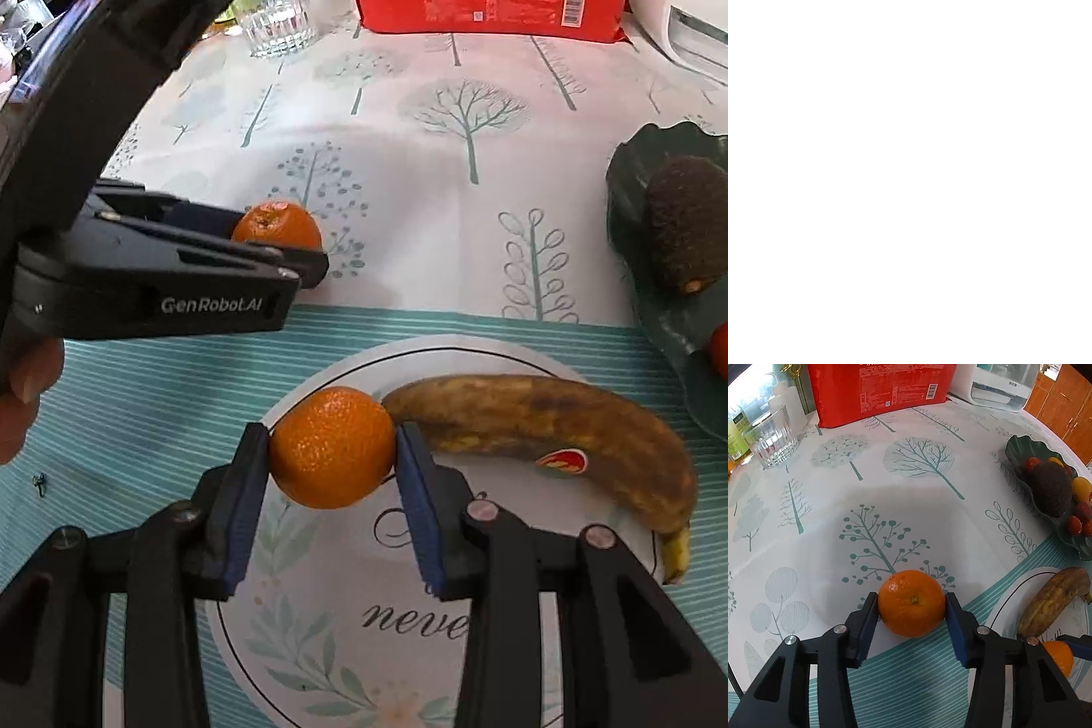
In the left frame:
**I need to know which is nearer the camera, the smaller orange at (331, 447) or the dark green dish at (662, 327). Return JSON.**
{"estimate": "smaller orange"}

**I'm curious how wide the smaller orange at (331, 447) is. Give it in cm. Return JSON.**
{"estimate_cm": 3.9}

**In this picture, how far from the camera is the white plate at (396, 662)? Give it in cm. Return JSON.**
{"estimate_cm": 12.0}

